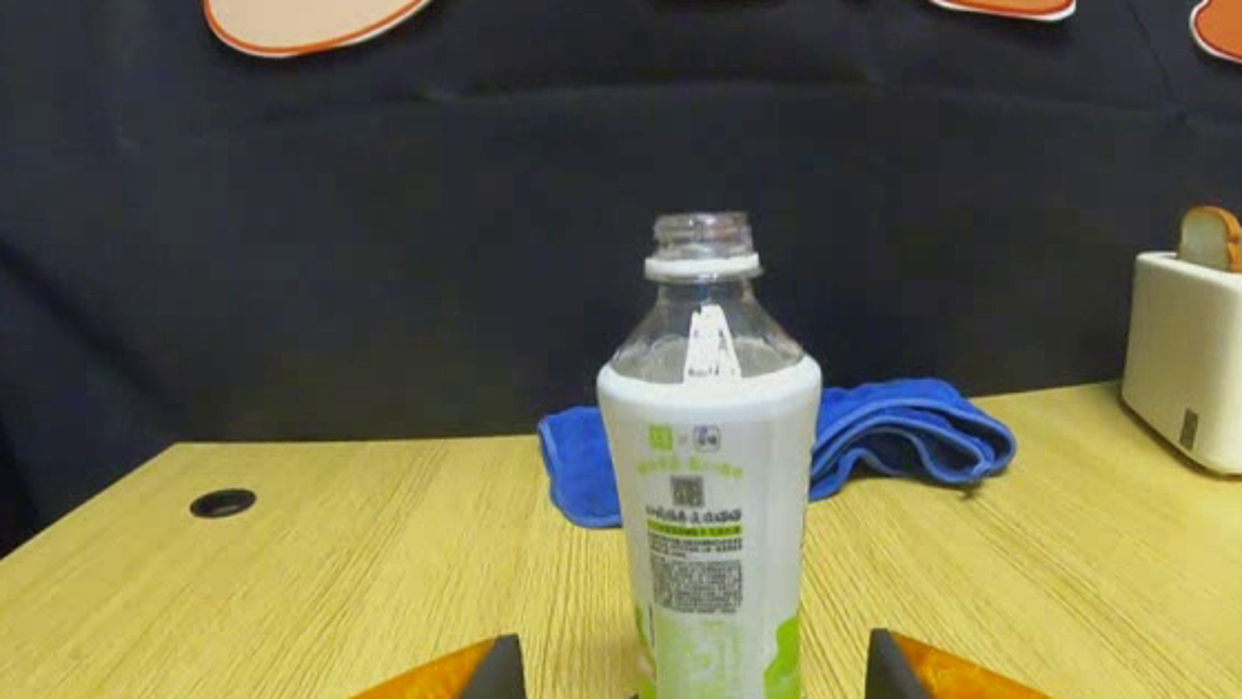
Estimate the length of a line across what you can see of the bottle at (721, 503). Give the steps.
True span ≈ 4.8 cm
Edges: (617, 498), (805, 508)
Span in pixels = √((805 - 617)² + (508 - 498)²) = 188 px
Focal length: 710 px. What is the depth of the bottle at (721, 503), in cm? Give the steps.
Distance = focal length × true span / span in pixels = 710 × 4.8 / 188 = 18.1 cm
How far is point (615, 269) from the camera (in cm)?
54.2
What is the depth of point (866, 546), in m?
0.385
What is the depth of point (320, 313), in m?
0.539
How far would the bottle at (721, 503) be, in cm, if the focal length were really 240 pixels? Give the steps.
Distance = focal length × true span / span in pixels = 240 × 4.8 / 188 = 6.1 cm
